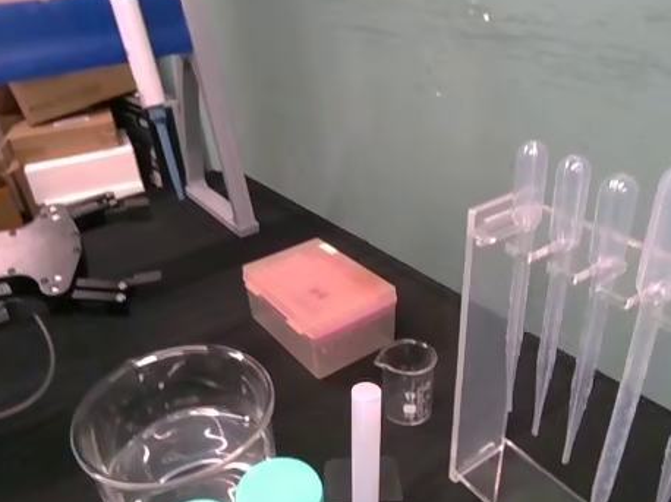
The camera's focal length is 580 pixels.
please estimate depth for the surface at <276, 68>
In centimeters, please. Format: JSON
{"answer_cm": 123.7}

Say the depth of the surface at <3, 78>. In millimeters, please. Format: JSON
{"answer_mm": 535}

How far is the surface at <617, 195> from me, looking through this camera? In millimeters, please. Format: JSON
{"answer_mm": 218}

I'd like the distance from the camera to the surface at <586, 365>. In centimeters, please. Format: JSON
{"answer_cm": 26.3}

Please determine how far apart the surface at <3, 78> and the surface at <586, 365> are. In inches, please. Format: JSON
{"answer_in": 21.6}

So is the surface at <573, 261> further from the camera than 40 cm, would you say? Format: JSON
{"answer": false}

